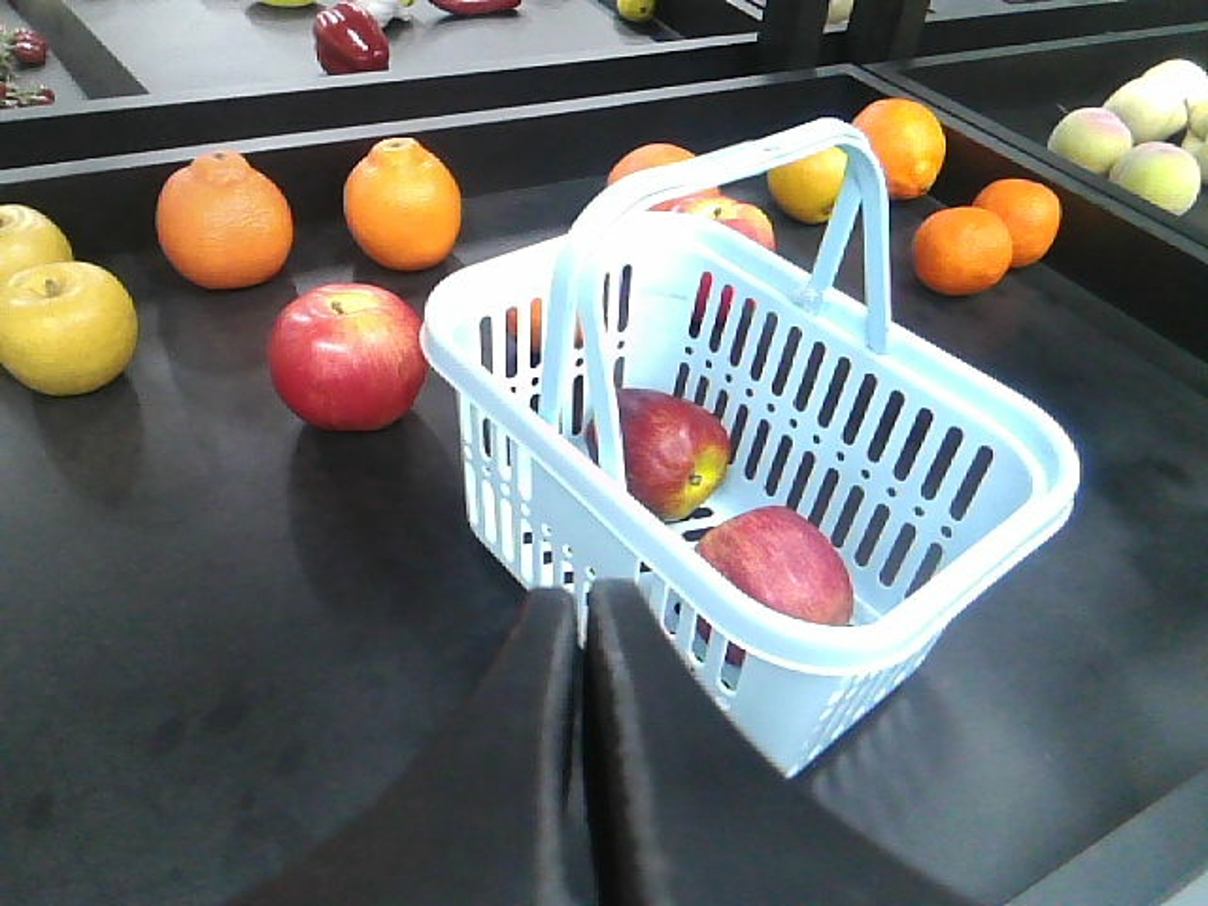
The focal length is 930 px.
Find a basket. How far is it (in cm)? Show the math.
Location: (837, 414)
Endpoints: (531, 586), (906, 331)
Span in the image = √((906 - 531)² + (586 - 331)²) = 453 px
Real span ≈ 22.4 cm
Depth = focal length × real span / span in the image = 930 × 22.4 / 453 = 46.0 cm
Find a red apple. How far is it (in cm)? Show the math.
Location: (346, 357)
Endpoints: (348, 284), (348, 429)
Span in the image = 429 - 284 = 145 px
Real span ≈ 9.1 cm
Depth = focal length × real span / span in the image = 930 × 9.1 / 145 = 58.4 cm
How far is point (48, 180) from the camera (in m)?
0.669
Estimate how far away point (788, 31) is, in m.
0.976
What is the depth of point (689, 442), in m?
0.515
